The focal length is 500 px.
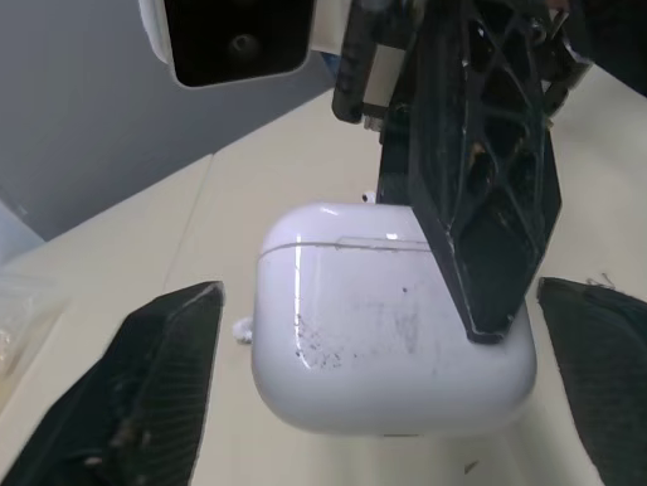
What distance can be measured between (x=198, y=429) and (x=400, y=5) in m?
0.091

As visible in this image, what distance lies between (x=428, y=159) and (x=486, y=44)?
24 millimetres

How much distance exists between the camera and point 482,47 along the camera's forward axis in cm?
9.3

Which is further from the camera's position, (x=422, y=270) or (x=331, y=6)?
(x=331, y=6)

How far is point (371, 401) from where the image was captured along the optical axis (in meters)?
0.080

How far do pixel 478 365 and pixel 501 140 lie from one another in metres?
0.040

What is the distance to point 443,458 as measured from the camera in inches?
7.24

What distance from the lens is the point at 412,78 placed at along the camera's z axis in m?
0.117

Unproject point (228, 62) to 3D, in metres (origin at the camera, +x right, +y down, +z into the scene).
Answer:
(-0.025, -0.048, 0.133)

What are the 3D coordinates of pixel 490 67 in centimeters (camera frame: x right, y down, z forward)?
(3.1, -3.3, 9.1)

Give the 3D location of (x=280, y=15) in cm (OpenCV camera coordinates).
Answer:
(-1.1, -5.9, 13.1)

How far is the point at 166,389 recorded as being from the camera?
70mm

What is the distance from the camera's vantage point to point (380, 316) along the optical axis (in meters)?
0.083

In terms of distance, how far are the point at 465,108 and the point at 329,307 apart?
0.043 m

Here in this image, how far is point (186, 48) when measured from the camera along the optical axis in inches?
5.01

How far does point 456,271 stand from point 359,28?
0.059 metres

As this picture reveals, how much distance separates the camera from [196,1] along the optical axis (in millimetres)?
121

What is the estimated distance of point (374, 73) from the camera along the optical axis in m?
0.117

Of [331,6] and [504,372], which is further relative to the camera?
[331,6]

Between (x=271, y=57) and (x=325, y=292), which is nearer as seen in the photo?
(x=325, y=292)

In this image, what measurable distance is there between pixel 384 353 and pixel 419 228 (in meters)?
0.025
